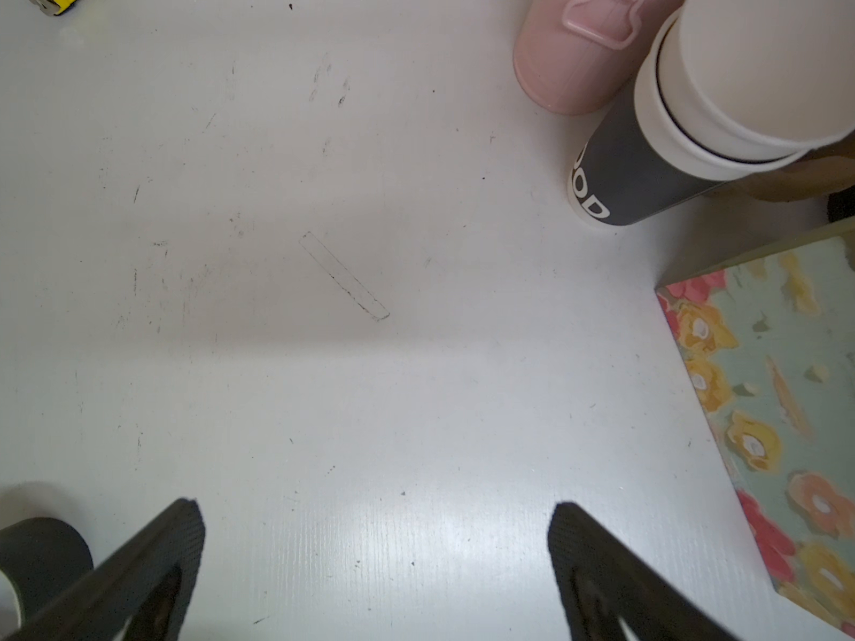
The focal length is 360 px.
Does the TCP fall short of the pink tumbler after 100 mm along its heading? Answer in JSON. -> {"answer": true}
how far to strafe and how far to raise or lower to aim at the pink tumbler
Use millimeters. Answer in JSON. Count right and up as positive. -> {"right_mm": 136, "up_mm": 134}
